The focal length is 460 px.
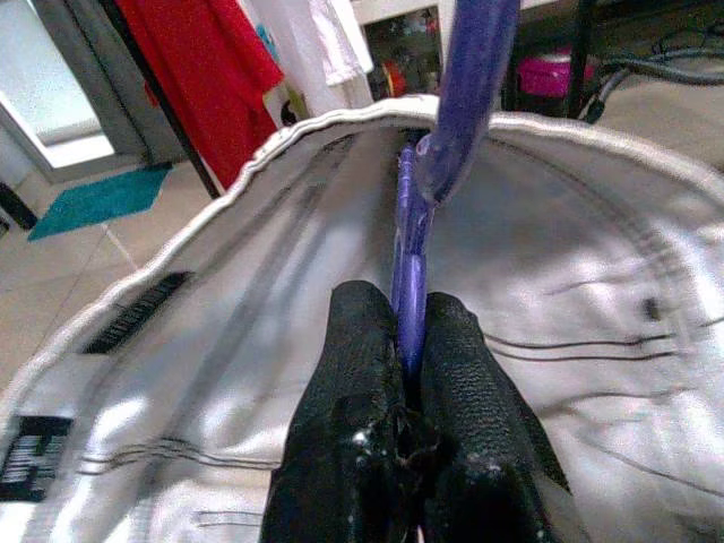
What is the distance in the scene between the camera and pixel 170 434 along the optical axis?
0.446 feet

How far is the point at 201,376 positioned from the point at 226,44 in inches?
26.19

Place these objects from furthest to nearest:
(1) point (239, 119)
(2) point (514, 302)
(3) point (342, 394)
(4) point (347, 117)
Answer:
(1) point (239, 119)
(2) point (514, 302)
(4) point (347, 117)
(3) point (342, 394)

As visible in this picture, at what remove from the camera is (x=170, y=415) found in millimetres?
134

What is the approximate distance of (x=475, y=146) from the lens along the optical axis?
0.211ft

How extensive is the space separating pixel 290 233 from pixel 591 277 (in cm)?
8.0

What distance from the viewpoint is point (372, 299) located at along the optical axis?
0.079 metres

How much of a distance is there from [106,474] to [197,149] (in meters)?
0.867

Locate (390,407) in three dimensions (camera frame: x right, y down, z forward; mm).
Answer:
(4, 18, 60)

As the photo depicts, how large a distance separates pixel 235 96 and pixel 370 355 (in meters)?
0.732

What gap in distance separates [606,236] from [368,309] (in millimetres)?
72

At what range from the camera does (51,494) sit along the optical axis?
0.390 ft

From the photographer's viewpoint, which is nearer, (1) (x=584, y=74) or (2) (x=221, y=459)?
(2) (x=221, y=459)

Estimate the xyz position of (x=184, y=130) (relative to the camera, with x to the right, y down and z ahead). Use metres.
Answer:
(-0.338, -0.259, 0.871)

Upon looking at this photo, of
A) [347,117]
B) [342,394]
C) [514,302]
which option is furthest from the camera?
[514,302]

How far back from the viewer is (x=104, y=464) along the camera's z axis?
0.415ft

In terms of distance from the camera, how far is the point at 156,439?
0.134 m

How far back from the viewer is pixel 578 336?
12.7 centimetres

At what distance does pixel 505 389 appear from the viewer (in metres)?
0.064

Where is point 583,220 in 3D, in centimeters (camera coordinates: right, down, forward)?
(5.4, -1.1, 11.2)

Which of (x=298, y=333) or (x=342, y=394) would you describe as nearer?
(x=342, y=394)

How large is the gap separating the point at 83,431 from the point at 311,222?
0.082 meters

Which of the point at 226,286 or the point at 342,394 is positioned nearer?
the point at 342,394
